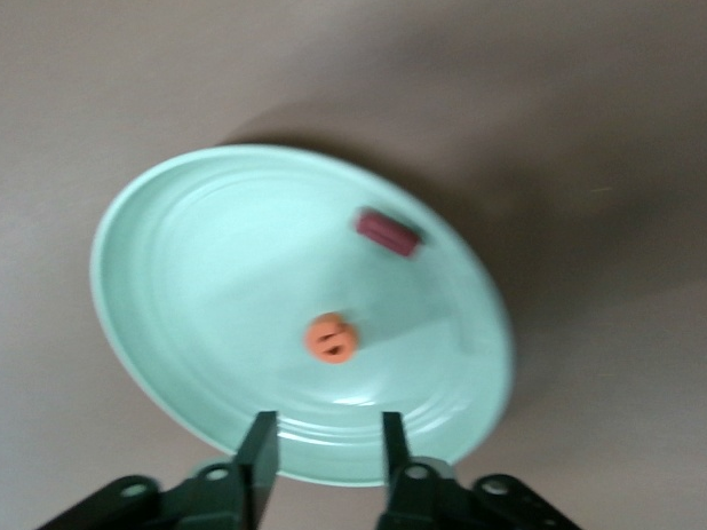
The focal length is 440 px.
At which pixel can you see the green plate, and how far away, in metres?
(158, 332), 0.231 metres

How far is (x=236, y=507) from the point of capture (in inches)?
3.91

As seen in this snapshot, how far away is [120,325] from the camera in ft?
0.736

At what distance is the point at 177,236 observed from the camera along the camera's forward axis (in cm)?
20.0

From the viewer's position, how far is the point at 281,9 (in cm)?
15.3

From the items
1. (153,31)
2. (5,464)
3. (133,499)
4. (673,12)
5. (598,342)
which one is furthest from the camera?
(5,464)

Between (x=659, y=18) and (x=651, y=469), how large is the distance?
8.24 inches

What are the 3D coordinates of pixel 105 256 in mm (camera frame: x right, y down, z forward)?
(-112, -4, 199)

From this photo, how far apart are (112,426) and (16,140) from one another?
0.688ft

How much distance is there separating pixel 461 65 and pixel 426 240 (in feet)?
0.205

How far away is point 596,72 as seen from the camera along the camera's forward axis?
141 mm

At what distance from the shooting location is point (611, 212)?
0.163 metres

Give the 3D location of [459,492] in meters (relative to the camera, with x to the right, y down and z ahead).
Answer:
(0.028, 0.060, 0.115)

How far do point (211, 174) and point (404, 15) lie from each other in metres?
0.091

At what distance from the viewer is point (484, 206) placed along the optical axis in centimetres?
17.2

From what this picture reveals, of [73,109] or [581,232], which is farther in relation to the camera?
[73,109]

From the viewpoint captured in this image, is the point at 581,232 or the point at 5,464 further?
the point at 5,464

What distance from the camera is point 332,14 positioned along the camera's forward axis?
150mm
